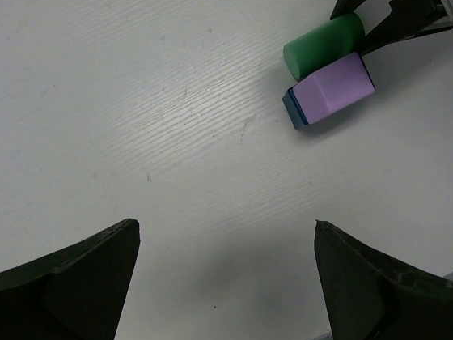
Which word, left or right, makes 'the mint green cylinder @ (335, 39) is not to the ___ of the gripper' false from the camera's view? Right
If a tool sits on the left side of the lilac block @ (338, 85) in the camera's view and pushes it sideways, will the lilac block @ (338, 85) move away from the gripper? Yes
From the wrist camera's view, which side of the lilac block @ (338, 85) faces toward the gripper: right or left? Left
